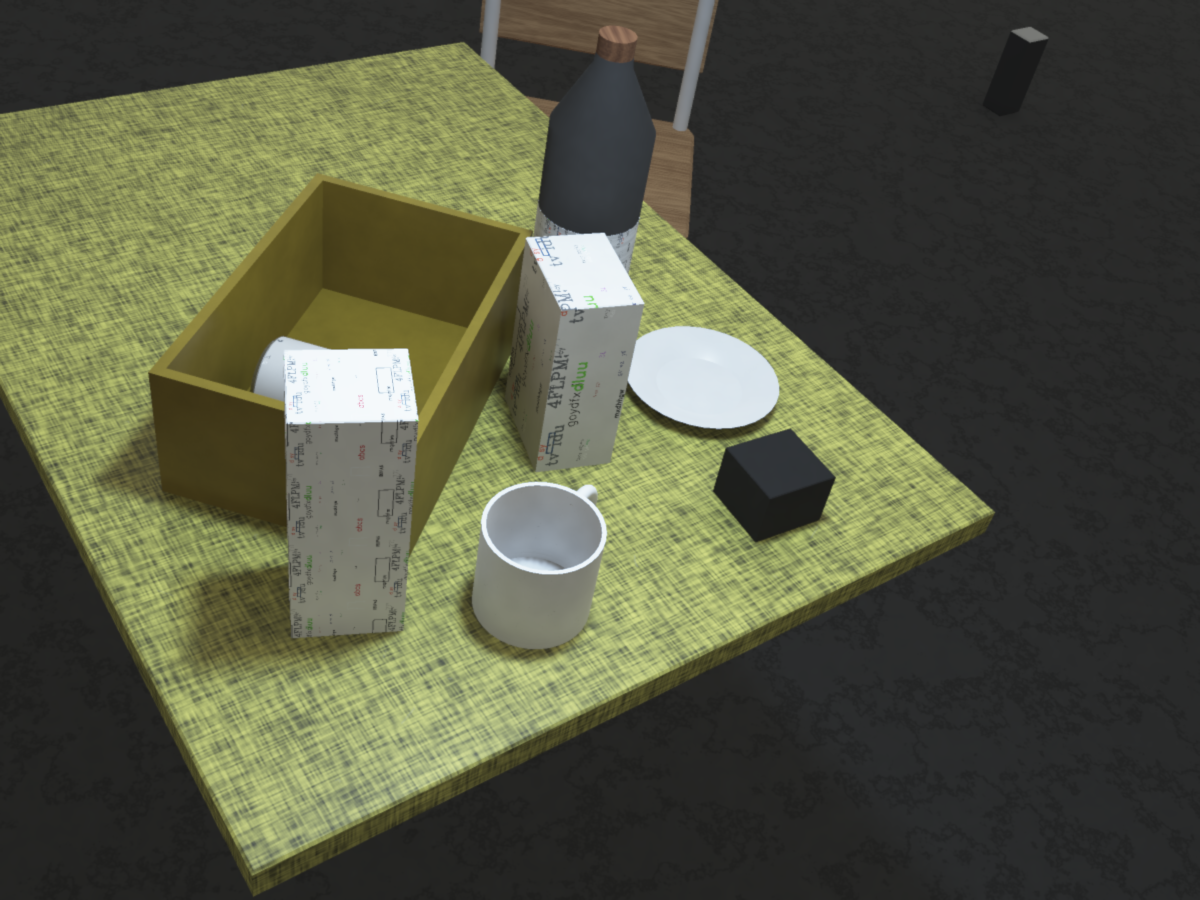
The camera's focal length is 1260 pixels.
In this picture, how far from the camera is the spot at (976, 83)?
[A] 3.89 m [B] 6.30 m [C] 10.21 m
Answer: A
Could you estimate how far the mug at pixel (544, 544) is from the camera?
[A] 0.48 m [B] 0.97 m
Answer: B
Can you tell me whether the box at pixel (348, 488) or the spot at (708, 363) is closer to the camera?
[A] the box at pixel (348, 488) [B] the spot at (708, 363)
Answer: A
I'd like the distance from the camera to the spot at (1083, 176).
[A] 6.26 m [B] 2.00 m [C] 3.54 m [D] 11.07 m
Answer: C
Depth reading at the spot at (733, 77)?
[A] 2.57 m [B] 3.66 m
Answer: B
